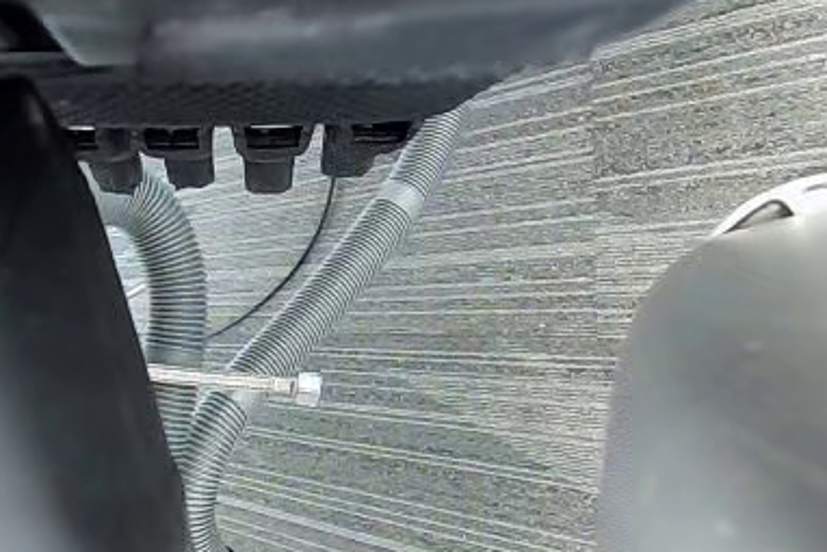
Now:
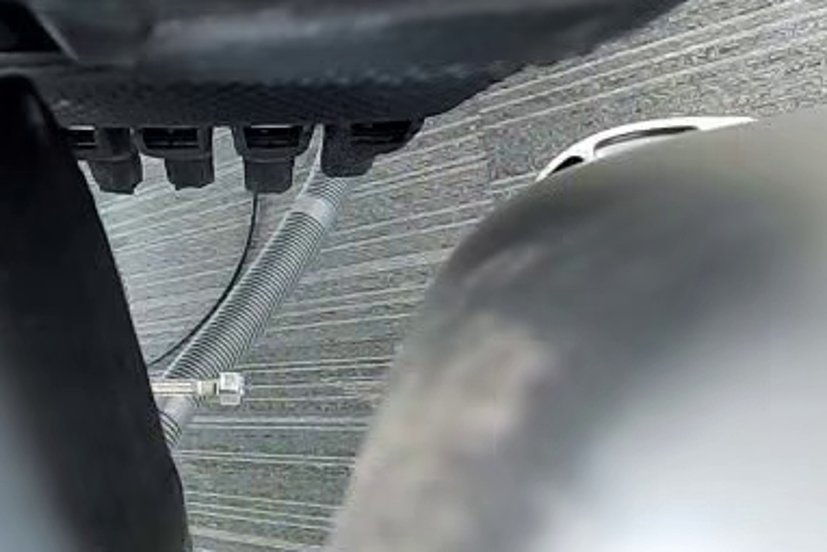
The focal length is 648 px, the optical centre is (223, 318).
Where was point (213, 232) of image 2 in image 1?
[284, 208]
